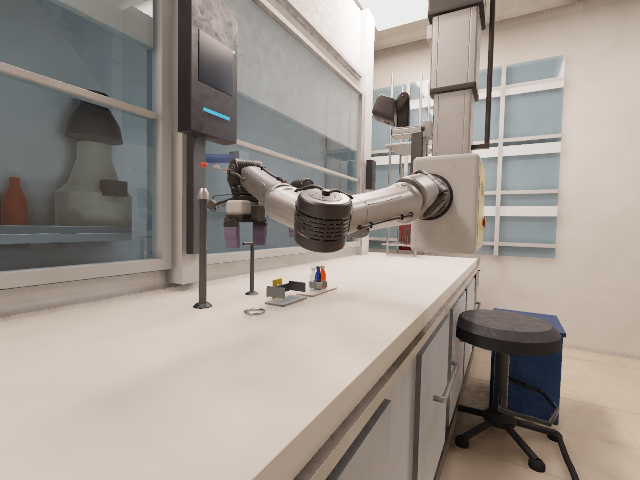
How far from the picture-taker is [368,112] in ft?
10.10

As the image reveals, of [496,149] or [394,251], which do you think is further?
[394,251]

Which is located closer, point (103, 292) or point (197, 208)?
point (103, 292)

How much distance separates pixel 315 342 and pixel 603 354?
3.56 m

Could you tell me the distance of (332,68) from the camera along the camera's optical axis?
2.48 meters

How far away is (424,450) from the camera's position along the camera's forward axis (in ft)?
3.94

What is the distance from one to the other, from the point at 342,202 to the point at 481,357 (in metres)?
2.94

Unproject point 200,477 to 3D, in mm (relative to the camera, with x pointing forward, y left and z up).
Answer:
(362, 128, -254)

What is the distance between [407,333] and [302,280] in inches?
31.26

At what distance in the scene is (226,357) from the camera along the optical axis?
686 millimetres

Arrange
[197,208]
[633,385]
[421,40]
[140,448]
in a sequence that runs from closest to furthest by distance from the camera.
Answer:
1. [140,448]
2. [197,208]
3. [633,385]
4. [421,40]

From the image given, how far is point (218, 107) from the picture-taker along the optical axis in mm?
1297

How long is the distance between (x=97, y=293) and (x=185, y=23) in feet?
3.22

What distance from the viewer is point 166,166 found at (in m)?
1.31

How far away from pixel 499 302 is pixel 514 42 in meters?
2.61

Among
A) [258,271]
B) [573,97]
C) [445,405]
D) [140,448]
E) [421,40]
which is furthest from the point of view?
[421,40]

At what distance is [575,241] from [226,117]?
3358 mm

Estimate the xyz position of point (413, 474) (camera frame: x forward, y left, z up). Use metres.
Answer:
(1.123, -0.310, -0.776)

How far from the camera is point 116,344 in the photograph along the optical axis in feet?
2.44

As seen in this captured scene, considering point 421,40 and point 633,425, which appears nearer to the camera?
point 633,425

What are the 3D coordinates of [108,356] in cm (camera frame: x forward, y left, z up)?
(67.8, 42.3, -23.3)

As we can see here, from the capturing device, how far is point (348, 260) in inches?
102.93

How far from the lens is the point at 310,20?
2225 millimetres
